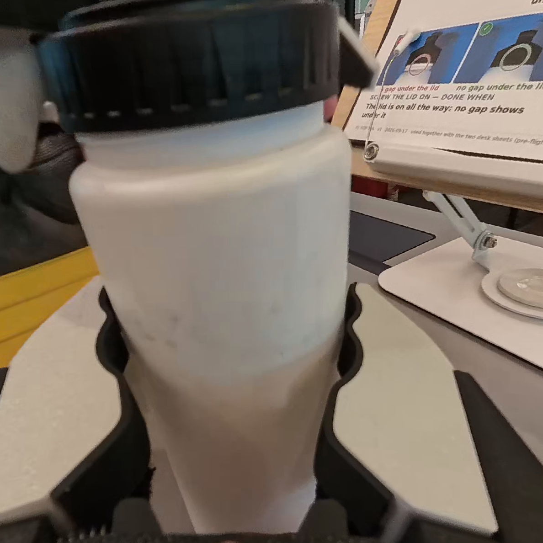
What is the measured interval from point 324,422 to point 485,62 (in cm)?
27.4

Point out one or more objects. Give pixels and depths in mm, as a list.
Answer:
- white bottle (213, 253): 74 mm

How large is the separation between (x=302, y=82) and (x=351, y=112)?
0.936 feet

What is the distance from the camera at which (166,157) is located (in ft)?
0.226

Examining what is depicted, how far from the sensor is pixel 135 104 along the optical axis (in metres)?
0.064

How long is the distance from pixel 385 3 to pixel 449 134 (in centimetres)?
14.3

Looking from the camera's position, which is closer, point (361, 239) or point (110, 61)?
point (110, 61)

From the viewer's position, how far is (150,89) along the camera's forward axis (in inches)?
2.48

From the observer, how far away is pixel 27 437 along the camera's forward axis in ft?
0.204

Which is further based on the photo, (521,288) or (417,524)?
(521,288)

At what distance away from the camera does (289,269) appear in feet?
0.268

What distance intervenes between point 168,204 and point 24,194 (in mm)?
207

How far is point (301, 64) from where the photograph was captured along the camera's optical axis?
71 millimetres

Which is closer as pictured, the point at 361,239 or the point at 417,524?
the point at 417,524

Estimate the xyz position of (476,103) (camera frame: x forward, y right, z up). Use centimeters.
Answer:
(25.9, 12.5, 10.3)

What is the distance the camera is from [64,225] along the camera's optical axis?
9.64 inches

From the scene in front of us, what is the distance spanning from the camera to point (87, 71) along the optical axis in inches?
2.52

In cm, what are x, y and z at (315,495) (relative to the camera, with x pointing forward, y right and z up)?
(12.7, 1.5, -8.1)
